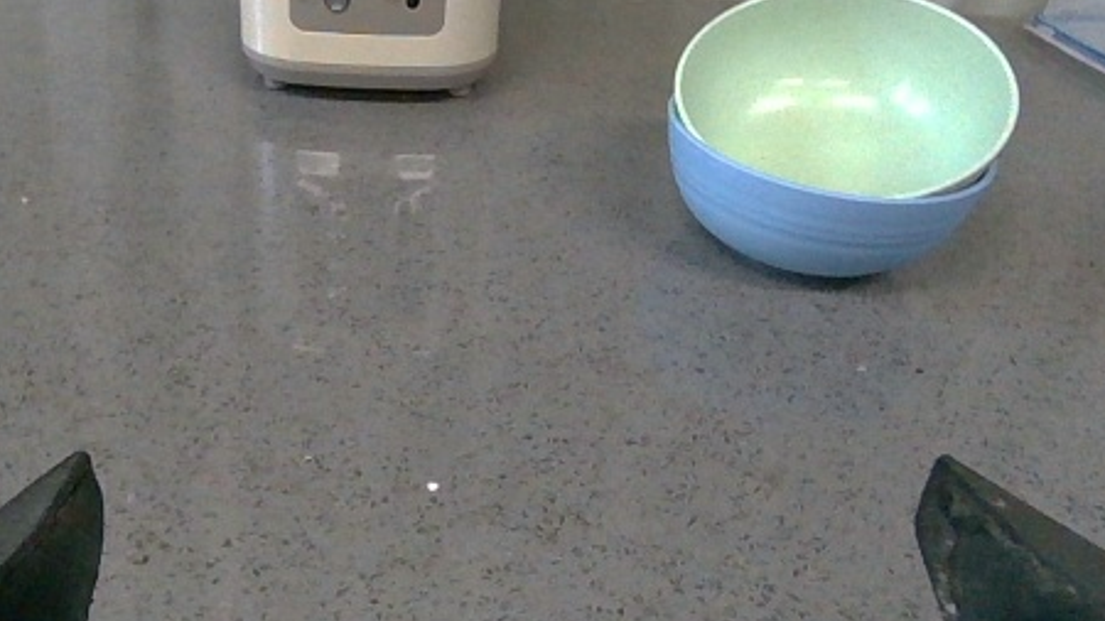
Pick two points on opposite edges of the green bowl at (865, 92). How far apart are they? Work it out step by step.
Real size ≈ 13.0 cm
Edge pixels: (680, 62), (1015, 114)
Size in the image = √((1015 − 680)² + (114 − 62)²) = 339 px
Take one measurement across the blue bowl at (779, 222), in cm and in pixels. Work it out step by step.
Real size ≈ 11.0 cm
Edge pixels: (672, 176), (955, 230)
Size in the image = √((955 − 672)² + (230 − 176)²) = 288 px
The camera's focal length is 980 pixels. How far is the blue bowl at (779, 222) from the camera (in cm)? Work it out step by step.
Depth = focal length × real size / size in the image = 980 × 11.0 / 288 = 37.4 cm
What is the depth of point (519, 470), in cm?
31.4
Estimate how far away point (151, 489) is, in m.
0.30
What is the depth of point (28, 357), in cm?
35.4
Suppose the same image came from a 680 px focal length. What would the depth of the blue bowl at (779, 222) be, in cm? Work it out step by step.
Depth = focal length × real size / size in the image = 680 × 11.0 / 288 = 26.0 cm
